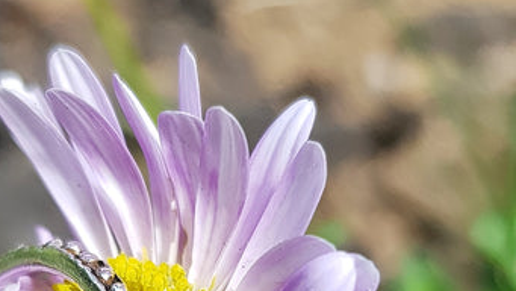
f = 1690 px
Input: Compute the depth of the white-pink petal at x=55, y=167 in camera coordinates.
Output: 9.5 cm
